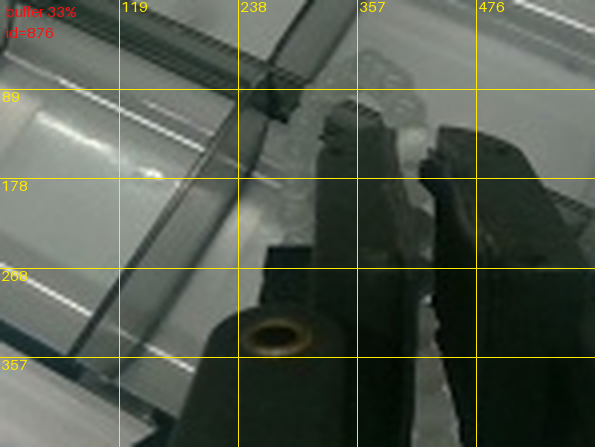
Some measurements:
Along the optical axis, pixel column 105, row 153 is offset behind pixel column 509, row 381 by 91 mm.
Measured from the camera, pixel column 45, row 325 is 156 mm away.
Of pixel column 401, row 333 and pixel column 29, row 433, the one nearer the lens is pixel column 401, row 333.
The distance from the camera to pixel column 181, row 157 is 168 mm.
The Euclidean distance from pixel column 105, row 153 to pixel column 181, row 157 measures 15 mm.
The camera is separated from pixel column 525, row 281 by 75 mm.
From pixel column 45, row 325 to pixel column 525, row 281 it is 104 mm.
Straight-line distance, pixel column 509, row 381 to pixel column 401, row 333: 10 mm.
